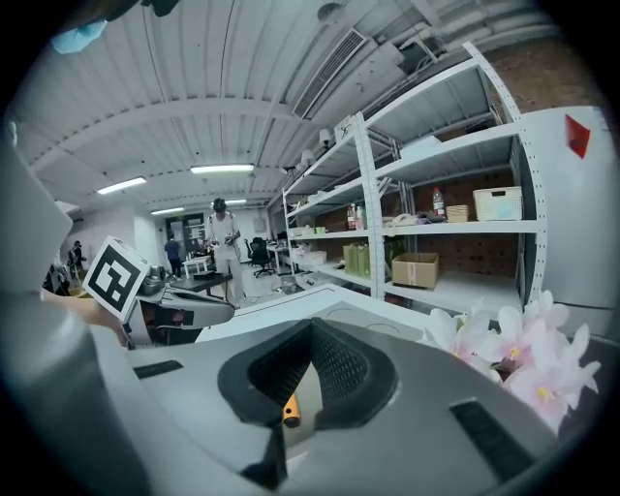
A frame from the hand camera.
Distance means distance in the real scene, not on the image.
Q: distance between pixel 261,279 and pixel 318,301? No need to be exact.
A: Around 3.5 metres
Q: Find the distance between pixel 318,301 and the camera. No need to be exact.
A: Around 0.5 metres
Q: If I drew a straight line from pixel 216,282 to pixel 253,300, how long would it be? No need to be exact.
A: Around 1.1 metres
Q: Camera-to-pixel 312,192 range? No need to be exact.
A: Around 2.7 metres
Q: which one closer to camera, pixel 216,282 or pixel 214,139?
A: Pixel 216,282
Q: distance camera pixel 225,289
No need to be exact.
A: Around 1.7 metres
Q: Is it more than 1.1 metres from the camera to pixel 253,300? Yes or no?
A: Yes
